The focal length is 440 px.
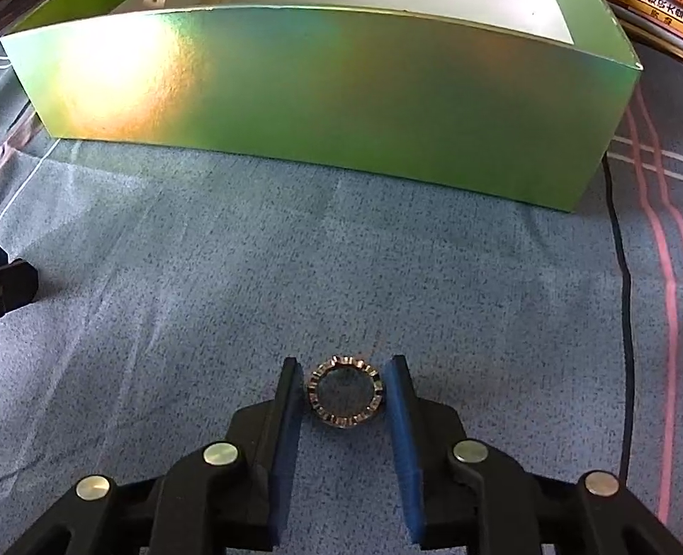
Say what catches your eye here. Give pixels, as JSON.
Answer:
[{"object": "studded silver ring", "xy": [345, 392]}, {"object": "black cable", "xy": [627, 296]}]

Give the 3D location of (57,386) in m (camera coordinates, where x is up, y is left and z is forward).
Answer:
(-0.041, 0.103, 0.131)

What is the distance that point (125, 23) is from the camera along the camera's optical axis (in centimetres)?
13.0

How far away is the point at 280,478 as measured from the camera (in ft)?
0.250

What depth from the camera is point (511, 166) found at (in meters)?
0.151

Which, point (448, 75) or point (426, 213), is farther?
point (426, 213)

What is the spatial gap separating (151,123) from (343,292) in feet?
0.391

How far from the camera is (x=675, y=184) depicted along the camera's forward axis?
0.558ft

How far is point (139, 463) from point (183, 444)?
17mm

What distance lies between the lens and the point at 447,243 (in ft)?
0.519

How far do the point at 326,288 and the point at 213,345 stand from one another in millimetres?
43

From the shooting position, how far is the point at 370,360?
0.136 metres

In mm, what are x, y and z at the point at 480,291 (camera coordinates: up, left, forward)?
(-5, -49, 147)

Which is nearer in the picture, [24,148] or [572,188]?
[572,188]

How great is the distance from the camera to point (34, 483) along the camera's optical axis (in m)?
0.111

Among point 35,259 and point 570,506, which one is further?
point 35,259

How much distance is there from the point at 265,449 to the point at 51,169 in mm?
202

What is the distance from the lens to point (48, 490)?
111 millimetres
